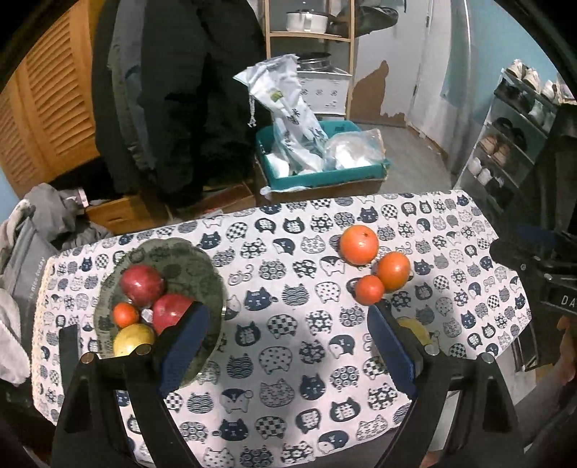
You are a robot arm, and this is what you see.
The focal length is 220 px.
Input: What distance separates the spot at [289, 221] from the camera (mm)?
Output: 399
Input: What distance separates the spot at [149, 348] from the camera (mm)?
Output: 68
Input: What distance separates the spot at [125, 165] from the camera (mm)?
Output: 483
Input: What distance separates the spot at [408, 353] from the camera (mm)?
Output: 68
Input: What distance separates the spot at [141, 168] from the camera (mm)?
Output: 517
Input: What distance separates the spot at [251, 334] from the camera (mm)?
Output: 278
